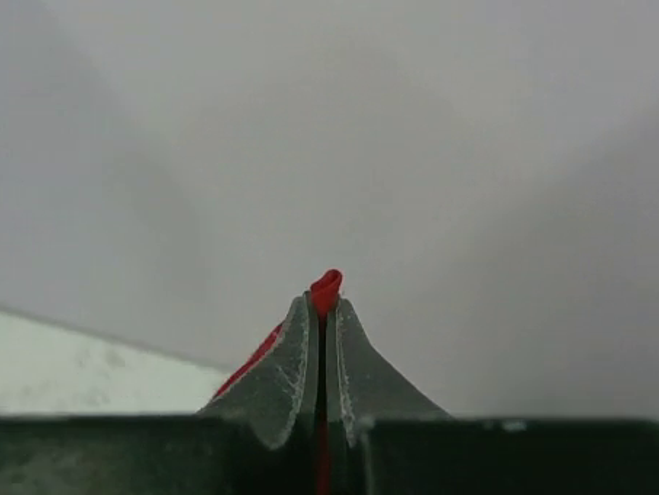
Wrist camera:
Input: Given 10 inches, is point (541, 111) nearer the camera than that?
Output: No.
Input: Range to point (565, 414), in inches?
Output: It's 27.8 inches away.
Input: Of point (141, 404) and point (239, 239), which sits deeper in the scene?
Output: Point (141, 404) is the farther one.
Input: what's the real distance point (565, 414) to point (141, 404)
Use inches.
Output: Straight line: 22.0 inches.
